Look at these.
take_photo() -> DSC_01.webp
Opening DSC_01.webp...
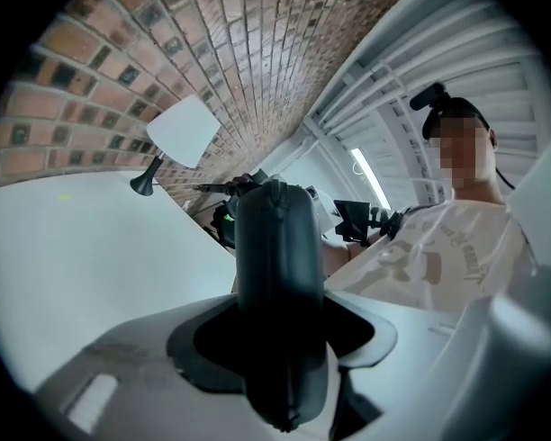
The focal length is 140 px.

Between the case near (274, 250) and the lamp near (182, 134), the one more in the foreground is the case.
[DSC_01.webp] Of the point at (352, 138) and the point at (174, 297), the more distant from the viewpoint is the point at (352, 138).
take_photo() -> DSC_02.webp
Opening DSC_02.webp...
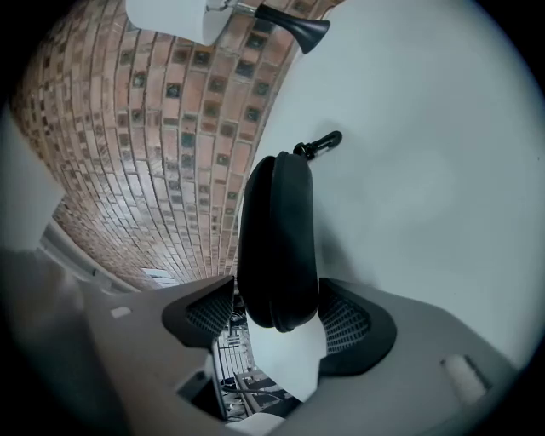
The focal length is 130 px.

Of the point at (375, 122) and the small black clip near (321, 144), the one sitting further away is the small black clip near (321, 144).
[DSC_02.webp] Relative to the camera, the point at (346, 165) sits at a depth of 0.11 metres.
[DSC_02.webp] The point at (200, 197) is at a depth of 0.51 metres.
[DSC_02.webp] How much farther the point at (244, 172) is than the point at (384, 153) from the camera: 0.40 metres.
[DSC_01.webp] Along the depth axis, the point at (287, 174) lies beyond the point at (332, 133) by 0.75 metres.
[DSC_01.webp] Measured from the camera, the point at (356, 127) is 1.88 metres away.
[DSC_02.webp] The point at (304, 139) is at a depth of 0.17 metres.
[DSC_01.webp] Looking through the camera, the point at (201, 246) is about 0.48 metres away.
